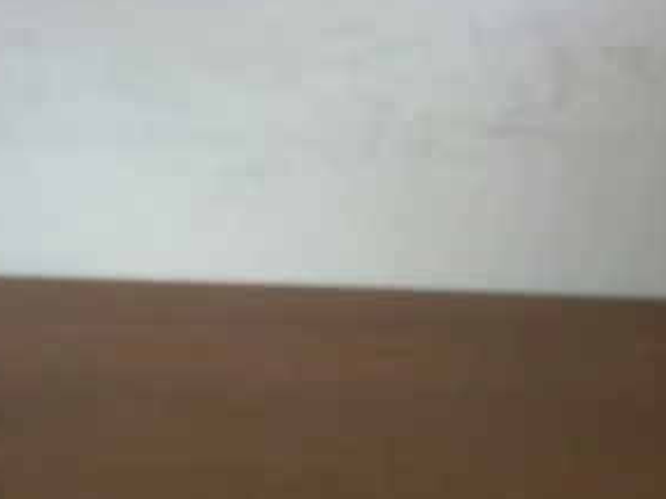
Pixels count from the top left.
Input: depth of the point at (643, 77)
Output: approx. 23.0 in
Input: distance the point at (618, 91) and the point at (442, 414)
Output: approx. 11.2 in
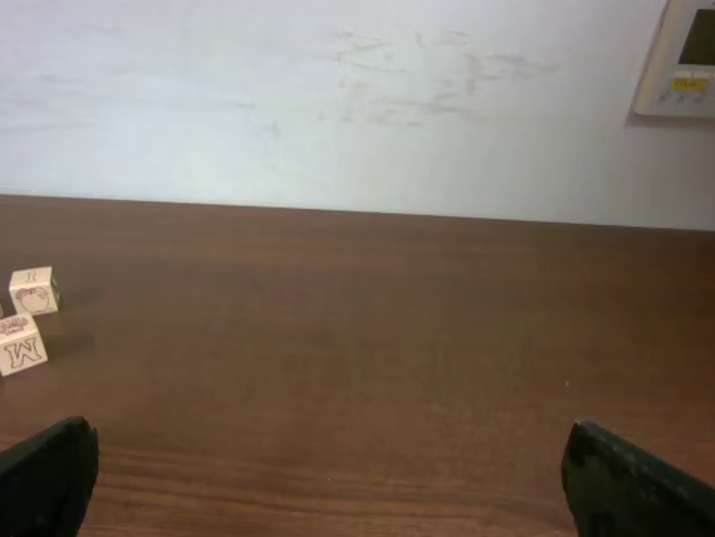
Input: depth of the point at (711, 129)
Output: approx. 23.3 in
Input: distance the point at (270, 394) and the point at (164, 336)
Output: approx. 4.4 in
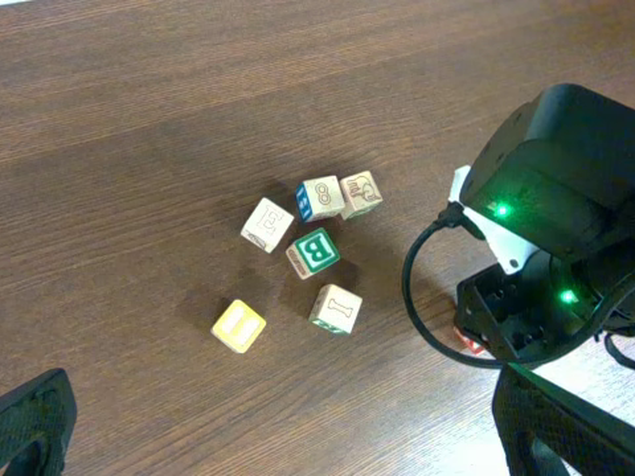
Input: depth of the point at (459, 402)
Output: approx. 15.2 in
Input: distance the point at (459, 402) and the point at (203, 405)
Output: approx. 8.8 in
